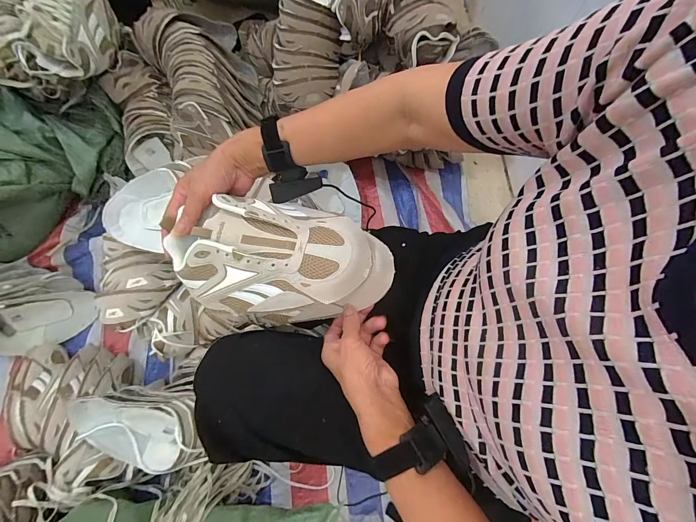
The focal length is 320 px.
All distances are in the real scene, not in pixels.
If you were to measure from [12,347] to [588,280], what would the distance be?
1.103 metres

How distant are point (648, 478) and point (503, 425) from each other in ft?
0.268

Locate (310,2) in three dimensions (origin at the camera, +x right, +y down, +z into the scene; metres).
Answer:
(-0.085, -0.583, 0.718)

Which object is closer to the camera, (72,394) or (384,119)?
(384,119)

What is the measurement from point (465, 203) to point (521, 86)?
708 mm

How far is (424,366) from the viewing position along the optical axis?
0.372 meters

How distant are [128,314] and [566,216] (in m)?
0.758

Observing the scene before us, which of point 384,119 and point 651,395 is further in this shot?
point 384,119

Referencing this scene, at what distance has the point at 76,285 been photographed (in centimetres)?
80.1

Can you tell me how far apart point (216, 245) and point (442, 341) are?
266 mm

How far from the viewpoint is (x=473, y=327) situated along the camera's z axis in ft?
0.937

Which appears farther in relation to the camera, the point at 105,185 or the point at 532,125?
the point at 105,185

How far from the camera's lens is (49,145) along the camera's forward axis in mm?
772

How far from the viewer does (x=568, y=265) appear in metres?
0.209

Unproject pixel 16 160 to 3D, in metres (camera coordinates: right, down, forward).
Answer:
(-0.761, -0.231, 0.730)

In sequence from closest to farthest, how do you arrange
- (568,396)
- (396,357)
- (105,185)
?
(568,396) < (396,357) < (105,185)

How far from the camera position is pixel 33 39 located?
635mm

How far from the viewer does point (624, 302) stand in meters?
0.176

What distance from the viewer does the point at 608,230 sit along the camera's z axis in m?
0.191

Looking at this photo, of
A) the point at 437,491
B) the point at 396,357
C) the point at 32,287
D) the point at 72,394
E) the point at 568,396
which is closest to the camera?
the point at 568,396

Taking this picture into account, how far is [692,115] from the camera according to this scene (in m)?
0.159

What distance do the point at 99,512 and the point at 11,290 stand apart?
56.2 cm

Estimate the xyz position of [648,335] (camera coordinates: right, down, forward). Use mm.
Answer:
(151, 38, 161)
